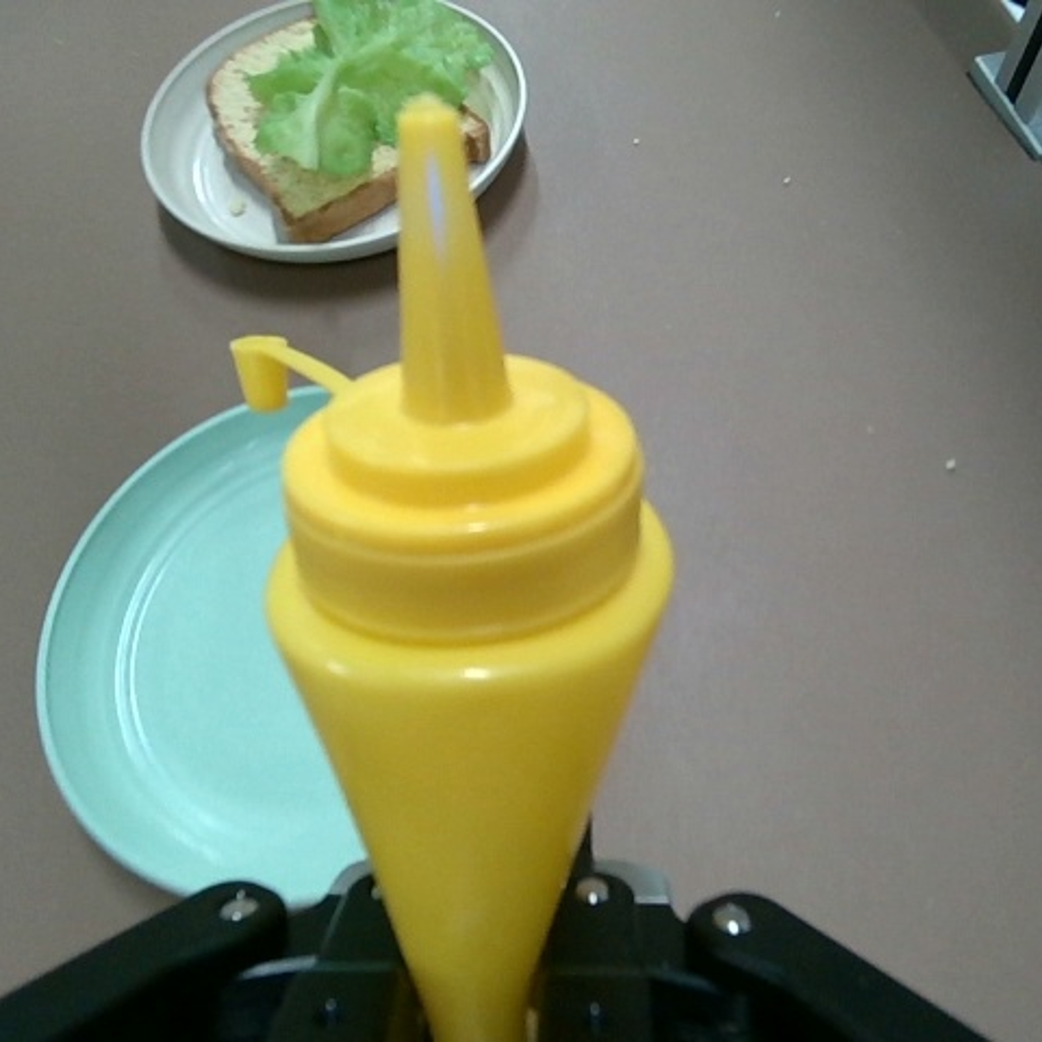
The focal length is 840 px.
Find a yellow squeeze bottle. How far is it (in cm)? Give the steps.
Position in the image: (469, 585)
Edge pixels: (280, 646), (643, 501)
Apparent size = sqrt((643 - 280)^2 + (646 - 501)^2) = 391 px
Actual size ≈ 3.9 cm
Depth = focal length * actual size / apparent size = 840 * 3.9 / 391 = 8.4 cm
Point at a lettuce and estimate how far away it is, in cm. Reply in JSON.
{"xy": [335, 96], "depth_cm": 39.8}
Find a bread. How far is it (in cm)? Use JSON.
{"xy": [320, 205], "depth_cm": 40.2}
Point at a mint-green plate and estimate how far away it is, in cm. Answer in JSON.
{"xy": [185, 754], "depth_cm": 30.0}
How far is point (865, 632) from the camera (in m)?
0.32
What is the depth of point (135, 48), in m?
0.50
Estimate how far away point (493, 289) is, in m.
0.40
